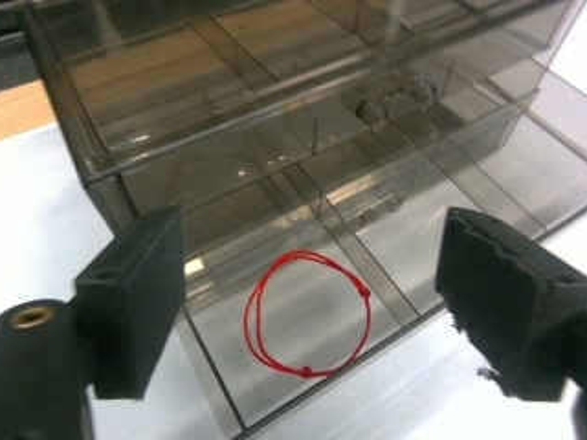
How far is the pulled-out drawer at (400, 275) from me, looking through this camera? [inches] 8.4
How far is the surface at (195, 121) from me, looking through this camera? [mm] 125
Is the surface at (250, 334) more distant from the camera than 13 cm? yes
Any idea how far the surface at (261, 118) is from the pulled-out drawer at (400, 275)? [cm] 12.3
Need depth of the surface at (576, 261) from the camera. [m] 0.220
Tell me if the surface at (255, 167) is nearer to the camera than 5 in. no
